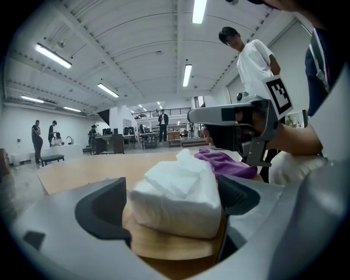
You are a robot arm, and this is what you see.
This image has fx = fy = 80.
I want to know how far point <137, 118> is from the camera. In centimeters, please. 449.6cm.
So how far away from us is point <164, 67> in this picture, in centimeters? About 227.6cm.
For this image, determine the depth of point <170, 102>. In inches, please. Roughly 188.9in.
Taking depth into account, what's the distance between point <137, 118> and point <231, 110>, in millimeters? It's about 5017mm.
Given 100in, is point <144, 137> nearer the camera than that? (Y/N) N
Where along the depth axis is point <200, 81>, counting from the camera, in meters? About 3.189m.
